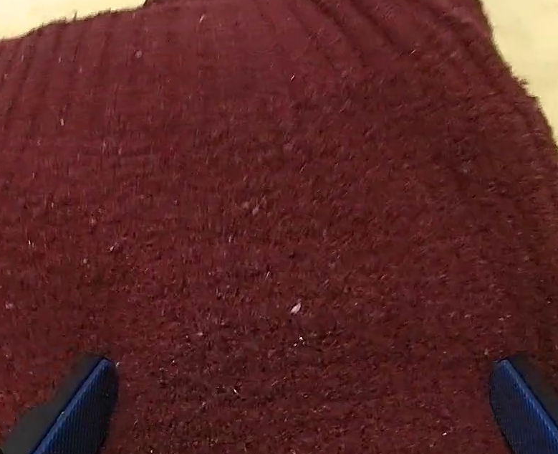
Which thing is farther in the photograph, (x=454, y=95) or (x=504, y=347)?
(x=454, y=95)

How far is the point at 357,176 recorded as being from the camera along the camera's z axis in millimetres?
121

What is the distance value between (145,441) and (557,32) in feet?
0.885

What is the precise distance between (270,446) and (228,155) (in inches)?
3.13

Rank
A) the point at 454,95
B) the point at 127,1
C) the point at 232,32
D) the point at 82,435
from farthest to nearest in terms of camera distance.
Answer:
the point at 127,1 → the point at 232,32 → the point at 454,95 → the point at 82,435

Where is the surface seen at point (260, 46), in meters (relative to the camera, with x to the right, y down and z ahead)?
(-0.007, -0.064, 0.149)

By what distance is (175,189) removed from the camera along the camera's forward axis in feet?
0.405

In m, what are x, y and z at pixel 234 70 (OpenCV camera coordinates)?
(-0.016, -0.053, 0.143)

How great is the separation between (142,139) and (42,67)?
74mm

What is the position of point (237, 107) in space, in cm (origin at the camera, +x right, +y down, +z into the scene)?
(-1.3, -3.7, 13.5)

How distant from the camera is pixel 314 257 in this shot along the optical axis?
0.111 m

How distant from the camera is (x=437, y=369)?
99mm

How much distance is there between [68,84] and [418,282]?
14.2 cm

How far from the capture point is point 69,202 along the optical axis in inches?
4.89

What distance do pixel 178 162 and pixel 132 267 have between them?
0.111 feet

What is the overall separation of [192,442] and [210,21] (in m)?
0.146

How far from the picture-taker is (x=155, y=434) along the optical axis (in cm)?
9.5

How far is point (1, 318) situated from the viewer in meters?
0.112

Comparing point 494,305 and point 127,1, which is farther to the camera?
point 127,1

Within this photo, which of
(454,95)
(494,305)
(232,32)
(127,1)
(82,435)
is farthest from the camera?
(127,1)

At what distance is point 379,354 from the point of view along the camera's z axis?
3.99 inches

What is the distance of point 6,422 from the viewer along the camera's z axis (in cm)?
9.8

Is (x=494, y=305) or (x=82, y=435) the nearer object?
(x=82, y=435)
